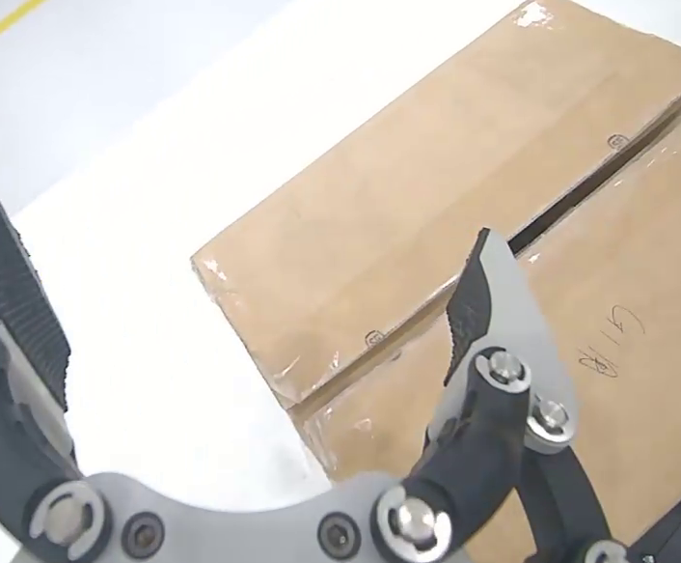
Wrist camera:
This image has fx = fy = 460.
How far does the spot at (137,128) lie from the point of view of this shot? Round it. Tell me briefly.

The spot at (137,128) is at a depth of 52cm.

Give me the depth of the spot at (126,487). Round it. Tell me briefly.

The camera sees the spot at (126,487) at a depth of 6cm.

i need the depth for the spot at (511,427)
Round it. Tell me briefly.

Seen from the camera, the spot at (511,427) lies at a depth of 9cm.

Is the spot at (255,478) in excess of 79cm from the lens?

no

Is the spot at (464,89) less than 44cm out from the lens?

yes

